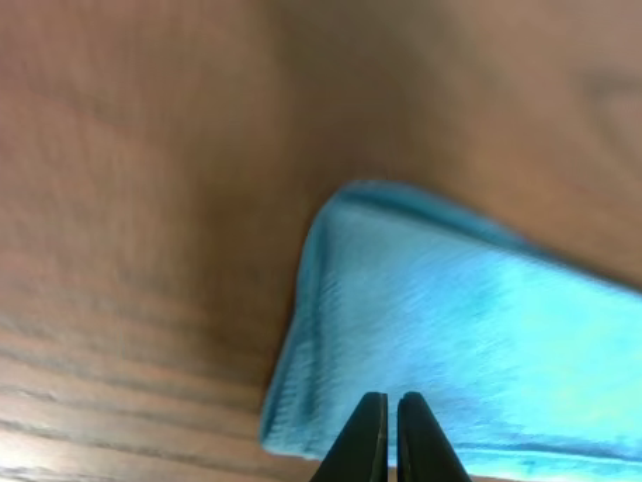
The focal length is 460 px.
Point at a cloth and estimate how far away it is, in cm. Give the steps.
Location: (593, 388)
Endpoints: (519, 480), (550, 254)
Size in pixels = √((550 − 519)² + (480 − 254)²) = 228 px
Real size ≈ 11.3 cm
Depth = focal length × real size ÷ size in pixels = 460 × 11.3 ÷ 228 = 22.8 cm
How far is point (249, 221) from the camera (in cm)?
17.3
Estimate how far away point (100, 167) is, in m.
0.152
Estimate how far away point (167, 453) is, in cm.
15.8
